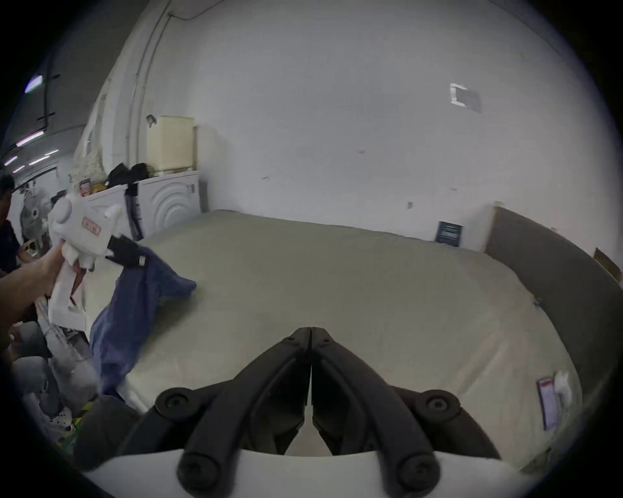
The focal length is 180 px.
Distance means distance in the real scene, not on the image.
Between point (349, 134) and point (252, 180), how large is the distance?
0.747 m

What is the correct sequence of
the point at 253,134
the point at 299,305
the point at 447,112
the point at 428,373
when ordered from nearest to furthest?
the point at 428,373 → the point at 299,305 → the point at 447,112 → the point at 253,134

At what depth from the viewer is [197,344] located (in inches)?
11.85

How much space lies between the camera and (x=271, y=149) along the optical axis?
3.667 feet

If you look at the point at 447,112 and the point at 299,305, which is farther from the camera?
the point at 447,112

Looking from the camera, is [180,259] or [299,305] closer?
[299,305]

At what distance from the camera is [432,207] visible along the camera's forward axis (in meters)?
0.949

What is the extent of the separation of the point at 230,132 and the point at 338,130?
835 millimetres

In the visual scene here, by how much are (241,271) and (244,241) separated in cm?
27.9

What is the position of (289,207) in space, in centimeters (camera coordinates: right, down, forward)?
(-14.9, -28.9, 123.6)

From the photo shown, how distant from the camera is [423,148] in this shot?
83.7cm

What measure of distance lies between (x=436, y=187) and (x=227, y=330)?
3.954 ft

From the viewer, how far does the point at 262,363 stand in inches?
2.70

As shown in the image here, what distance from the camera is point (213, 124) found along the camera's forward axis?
116.0 centimetres

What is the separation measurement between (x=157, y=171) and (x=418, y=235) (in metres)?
1.916

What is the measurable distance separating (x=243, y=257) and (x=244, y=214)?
712mm

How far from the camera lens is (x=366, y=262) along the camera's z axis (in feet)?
2.193

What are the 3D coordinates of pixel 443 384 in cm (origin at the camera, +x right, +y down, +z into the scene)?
(25.1, 25.8, 22.7)

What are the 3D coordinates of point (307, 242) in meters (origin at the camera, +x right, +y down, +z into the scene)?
(-0.020, -0.030, 0.828)

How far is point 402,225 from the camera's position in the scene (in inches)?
41.25

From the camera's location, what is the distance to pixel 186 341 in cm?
29.7

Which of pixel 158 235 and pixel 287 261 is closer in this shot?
pixel 287 261

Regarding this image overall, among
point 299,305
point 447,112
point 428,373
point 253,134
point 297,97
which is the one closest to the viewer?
point 428,373
